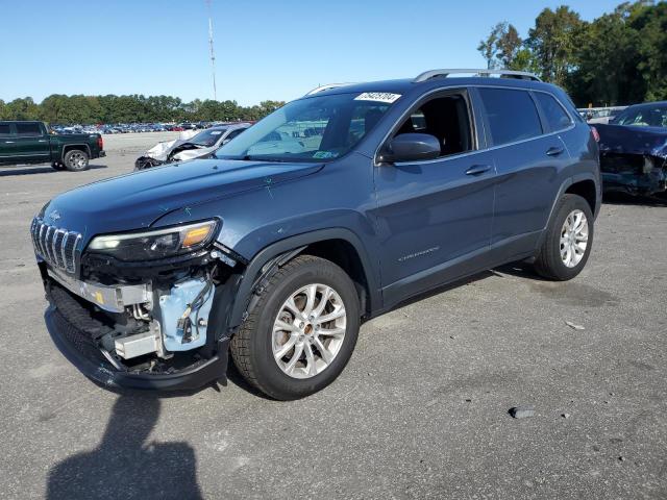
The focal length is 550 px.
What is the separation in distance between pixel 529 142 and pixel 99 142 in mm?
19467

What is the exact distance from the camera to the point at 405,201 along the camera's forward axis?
11.6 feet

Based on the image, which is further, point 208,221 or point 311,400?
point 311,400

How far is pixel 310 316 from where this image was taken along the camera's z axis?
10.4ft

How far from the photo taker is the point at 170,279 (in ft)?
8.93

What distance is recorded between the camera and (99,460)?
2717mm

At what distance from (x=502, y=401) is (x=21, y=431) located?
2.68 metres

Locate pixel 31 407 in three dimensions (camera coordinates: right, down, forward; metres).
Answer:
(-1.78, 0.93, 3.24)

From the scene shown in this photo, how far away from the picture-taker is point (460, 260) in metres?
4.04

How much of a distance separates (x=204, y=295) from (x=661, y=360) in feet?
9.72

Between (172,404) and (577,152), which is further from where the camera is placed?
(577,152)

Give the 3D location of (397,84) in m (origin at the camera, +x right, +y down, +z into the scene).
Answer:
(0.47, -1.21, 4.01)

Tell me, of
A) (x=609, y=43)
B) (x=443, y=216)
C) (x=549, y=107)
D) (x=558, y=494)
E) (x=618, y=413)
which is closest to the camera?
(x=558, y=494)

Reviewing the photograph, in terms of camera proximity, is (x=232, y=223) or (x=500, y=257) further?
(x=500, y=257)

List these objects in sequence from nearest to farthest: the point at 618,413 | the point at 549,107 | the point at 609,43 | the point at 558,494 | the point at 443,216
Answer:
the point at 558,494 → the point at 618,413 → the point at 443,216 → the point at 549,107 → the point at 609,43

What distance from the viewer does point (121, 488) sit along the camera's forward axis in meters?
2.51

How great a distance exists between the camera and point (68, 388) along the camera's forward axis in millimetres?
3463

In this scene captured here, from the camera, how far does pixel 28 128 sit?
18.8 metres

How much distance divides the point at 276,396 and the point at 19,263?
5028 millimetres

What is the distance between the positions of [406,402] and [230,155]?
2253mm

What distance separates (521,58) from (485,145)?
166 feet

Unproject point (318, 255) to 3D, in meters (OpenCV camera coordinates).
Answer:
(-0.09, 0.04, 3.39)

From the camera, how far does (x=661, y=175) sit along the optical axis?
27.5 ft
